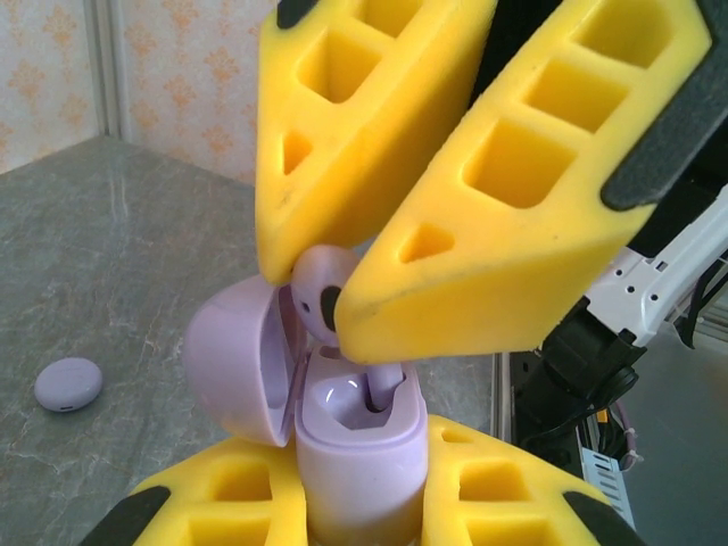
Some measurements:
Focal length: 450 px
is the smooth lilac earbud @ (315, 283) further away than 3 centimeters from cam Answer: yes
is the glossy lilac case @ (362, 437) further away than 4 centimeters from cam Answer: yes
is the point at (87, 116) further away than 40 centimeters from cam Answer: yes
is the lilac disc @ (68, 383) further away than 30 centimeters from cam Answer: yes
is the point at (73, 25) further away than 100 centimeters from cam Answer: no
